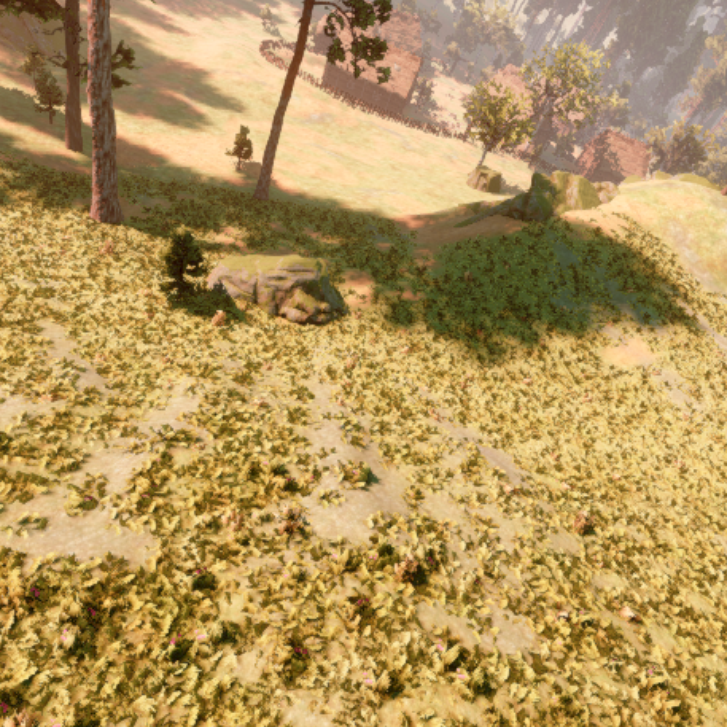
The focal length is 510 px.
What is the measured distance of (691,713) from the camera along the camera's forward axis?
10.2 m

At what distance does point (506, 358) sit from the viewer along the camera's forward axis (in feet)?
79.9

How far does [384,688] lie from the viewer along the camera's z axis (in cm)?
853

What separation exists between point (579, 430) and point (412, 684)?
1488 centimetres

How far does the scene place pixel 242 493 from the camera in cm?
1277

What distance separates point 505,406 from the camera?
70.5 feet

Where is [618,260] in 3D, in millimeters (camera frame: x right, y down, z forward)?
(15277, -6225, 29155)

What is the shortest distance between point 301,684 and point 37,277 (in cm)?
1931

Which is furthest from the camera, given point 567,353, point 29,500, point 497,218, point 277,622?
point 497,218

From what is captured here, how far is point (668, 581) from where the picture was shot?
14.4 m

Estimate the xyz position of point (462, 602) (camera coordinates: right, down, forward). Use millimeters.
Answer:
(2124, 5009, 10896)

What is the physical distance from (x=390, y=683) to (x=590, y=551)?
848 centimetres

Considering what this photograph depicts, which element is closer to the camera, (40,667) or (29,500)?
(40,667)

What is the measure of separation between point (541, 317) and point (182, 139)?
113ft

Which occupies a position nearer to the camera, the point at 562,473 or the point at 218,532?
the point at 218,532

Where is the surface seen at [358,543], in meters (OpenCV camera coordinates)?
(-0.06, 3.98, 11.62)

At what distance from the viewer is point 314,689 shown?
859cm

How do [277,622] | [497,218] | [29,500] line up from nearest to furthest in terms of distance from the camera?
[277,622]
[29,500]
[497,218]

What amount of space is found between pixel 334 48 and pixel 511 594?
30180 mm

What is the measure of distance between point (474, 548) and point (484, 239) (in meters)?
23.5

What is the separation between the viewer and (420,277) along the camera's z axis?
29.7m

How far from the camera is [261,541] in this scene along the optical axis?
453 inches
